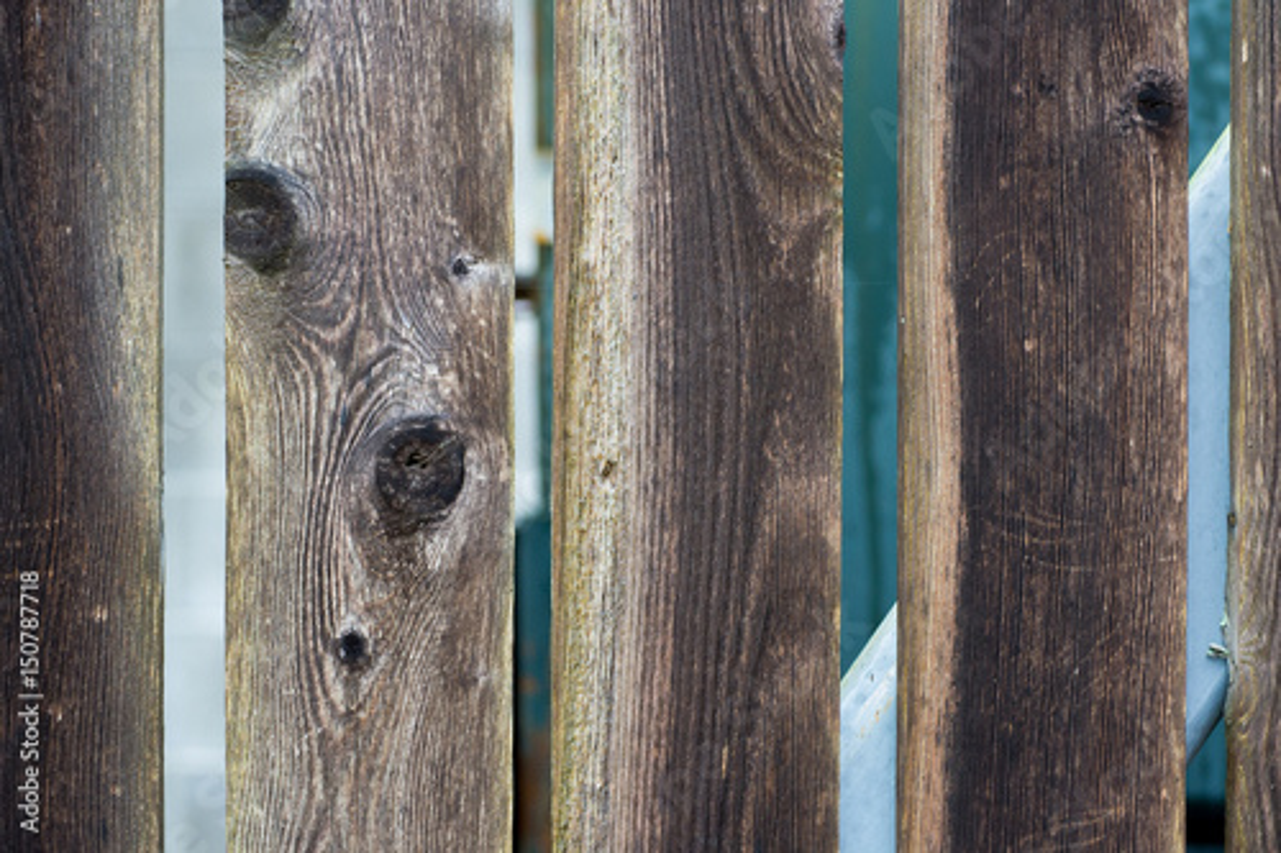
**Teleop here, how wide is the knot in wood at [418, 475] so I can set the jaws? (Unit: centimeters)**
3.0 centimeters

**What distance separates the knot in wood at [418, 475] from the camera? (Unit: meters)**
0.498 meters

